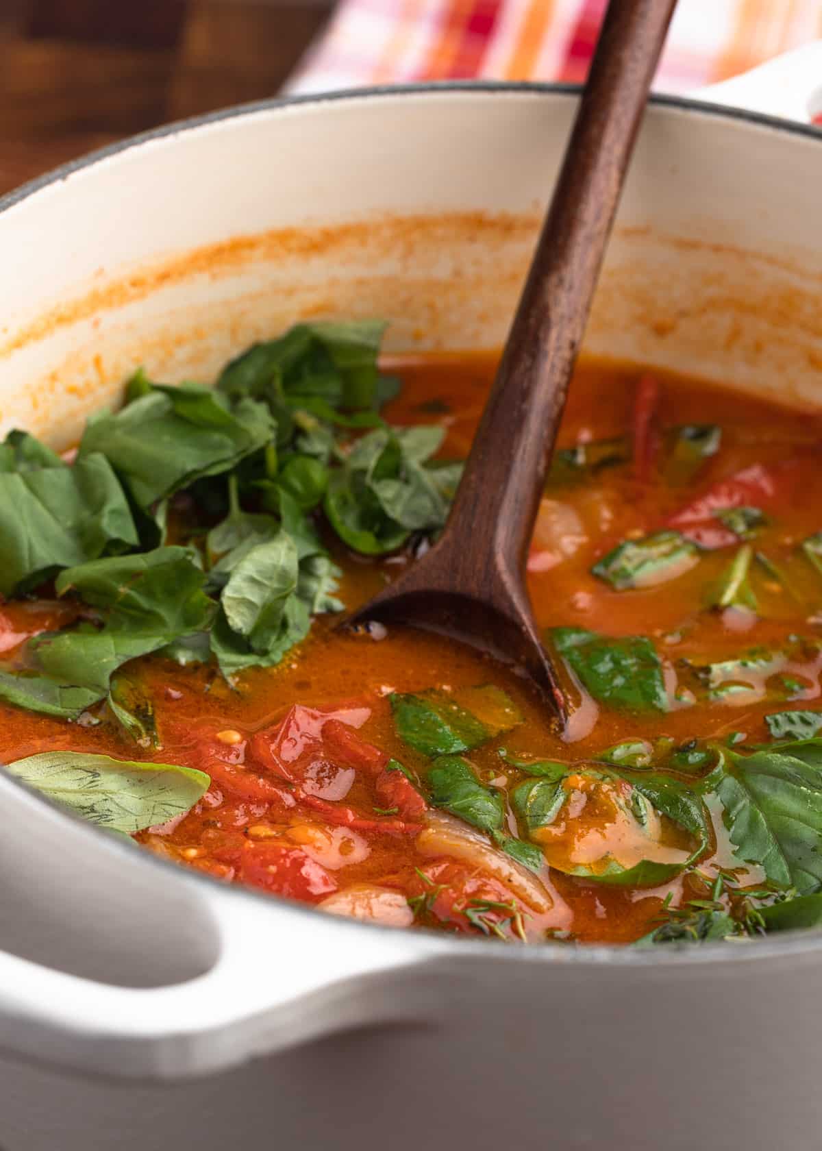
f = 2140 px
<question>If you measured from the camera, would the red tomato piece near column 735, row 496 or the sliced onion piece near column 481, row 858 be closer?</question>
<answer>That would be the sliced onion piece.</answer>
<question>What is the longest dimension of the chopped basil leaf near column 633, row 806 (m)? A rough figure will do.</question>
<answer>About 0.05 m.</answer>
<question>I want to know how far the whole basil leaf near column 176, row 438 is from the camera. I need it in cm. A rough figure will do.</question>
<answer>Somewhere near 55 cm.</answer>
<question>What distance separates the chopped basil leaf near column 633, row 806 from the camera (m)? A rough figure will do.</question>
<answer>Maybe 0.48 m.</answer>
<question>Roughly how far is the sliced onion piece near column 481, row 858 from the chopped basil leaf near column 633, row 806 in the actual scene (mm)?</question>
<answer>Estimated: 39 mm.</answer>
